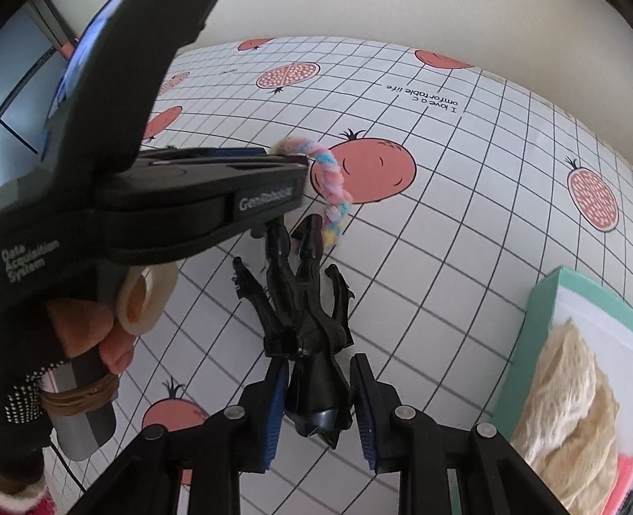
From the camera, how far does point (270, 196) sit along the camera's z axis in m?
0.086

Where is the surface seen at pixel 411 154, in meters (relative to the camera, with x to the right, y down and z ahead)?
(0.061, -0.068, 0.162)

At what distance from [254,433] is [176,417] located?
0.097m

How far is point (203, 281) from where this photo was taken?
0.156 meters

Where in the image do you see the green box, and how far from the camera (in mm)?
(536, 313), 101 mm

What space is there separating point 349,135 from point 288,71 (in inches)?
5.62

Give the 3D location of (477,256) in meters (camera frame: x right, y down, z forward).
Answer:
(0.085, -0.002, 0.126)

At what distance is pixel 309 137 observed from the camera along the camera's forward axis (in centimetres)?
18.7

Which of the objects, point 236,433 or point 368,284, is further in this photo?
point 368,284

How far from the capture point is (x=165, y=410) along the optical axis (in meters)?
0.126

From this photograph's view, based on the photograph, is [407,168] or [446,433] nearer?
[446,433]

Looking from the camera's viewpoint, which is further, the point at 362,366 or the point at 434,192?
the point at 434,192

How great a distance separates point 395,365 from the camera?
0.114 metres

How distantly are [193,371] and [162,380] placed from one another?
0.087ft

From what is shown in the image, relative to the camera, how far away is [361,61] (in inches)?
8.90

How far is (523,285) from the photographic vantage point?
0.114 metres

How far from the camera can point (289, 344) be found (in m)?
0.106

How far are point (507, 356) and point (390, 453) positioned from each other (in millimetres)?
86
